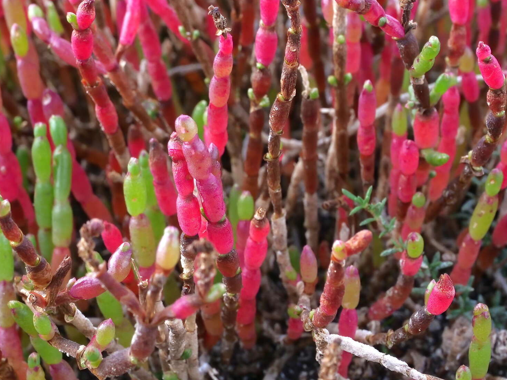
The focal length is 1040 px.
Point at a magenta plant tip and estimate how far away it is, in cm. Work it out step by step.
Position in the image: (441, 295)
Endpoints: (433, 314), (449, 276)
Apparent size = sqrt((449 - 433)^2 + (314 - 276)^2) = 41 px
Actual size: about 1.3 cm
Distance = focal length * actual size / apparent size = 1040 * 1.3 / 41 = 33.0 cm
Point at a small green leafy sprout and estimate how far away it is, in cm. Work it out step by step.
Position in the image: (375, 217)
Endpoints: (343, 188), (401, 250)
Apparent size = sqrt((401 - 343)^2 + (250 - 188)^2) = 85 px
Actual size: about 3.3 cm
Distance = focal length * actual size / apparent size = 1040 * 3.3 / 85 = 40.4 cm
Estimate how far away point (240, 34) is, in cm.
46.7
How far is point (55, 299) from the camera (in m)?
0.349
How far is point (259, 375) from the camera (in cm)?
45.1
